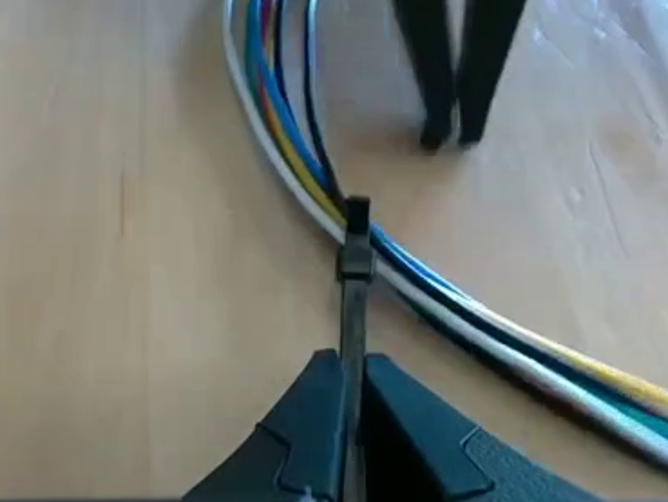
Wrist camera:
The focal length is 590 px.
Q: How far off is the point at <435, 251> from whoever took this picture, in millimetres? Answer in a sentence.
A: In camera coordinates, the point at <435, 251> has a depth of 131 millimetres.
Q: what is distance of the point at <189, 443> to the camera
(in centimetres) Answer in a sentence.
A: The point at <189, 443> has a depth from the camera of 10.5 centimetres.
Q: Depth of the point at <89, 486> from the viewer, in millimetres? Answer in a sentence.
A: The estimated depth of the point at <89, 486> from the camera is 100 millimetres.
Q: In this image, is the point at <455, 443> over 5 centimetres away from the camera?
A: yes
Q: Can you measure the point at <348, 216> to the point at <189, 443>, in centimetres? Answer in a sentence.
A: Going straight from the point at <348, 216> to the point at <189, 443> covers 5.6 centimetres.
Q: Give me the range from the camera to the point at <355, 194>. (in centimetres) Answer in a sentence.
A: In this image, the depth of the point at <355, 194> is roughly 13.5 centimetres.
